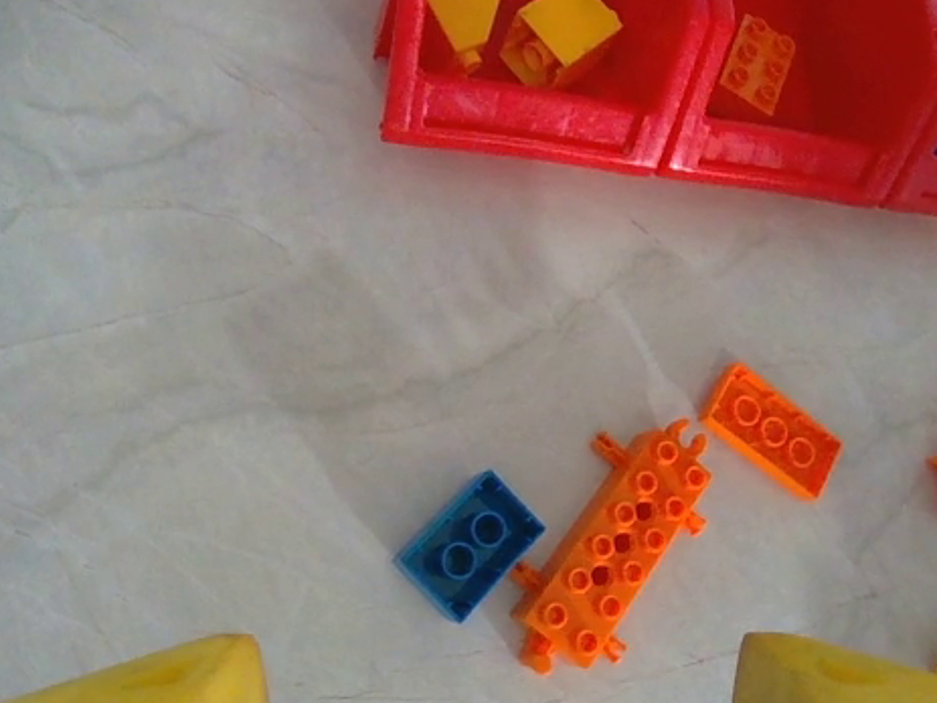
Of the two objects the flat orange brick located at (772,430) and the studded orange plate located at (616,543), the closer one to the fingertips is the studded orange plate.
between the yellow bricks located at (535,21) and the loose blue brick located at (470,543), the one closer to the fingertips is the loose blue brick.
